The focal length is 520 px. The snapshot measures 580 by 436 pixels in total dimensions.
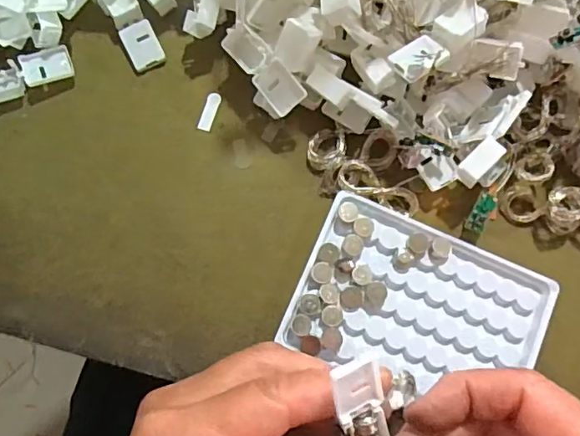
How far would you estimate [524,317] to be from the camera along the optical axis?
291 millimetres

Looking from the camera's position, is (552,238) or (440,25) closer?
(440,25)

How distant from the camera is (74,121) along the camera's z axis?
29.6 cm

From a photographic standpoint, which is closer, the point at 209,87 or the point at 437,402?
the point at 437,402

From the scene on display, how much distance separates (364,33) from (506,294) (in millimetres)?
159

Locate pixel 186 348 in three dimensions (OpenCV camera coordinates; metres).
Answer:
(-0.056, 0.070, 0.282)

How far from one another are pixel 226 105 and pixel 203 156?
0.033 metres

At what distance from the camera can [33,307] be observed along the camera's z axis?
0.920 feet

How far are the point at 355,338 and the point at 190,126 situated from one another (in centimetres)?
15.1

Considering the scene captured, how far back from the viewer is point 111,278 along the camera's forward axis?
28.4cm

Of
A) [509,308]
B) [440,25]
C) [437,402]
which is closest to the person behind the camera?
[437,402]

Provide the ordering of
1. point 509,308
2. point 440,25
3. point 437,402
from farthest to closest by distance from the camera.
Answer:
1. point 509,308
2. point 440,25
3. point 437,402

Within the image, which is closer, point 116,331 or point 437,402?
point 437,402

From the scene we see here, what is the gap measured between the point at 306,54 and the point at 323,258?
109 mm

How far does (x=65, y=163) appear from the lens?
290 millimetres

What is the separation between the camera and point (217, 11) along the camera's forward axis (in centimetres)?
28.8

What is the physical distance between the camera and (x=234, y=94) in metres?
0.305

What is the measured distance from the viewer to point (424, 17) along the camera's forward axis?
281 mm

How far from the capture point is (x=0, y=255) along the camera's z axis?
0.281m

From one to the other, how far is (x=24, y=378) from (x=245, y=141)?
0.889 m

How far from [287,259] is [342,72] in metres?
0.108

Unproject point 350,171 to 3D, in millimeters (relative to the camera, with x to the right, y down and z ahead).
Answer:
(34, -27, 296)

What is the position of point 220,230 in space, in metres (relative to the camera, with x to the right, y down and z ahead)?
(-0.039, 0.007, 0.292)
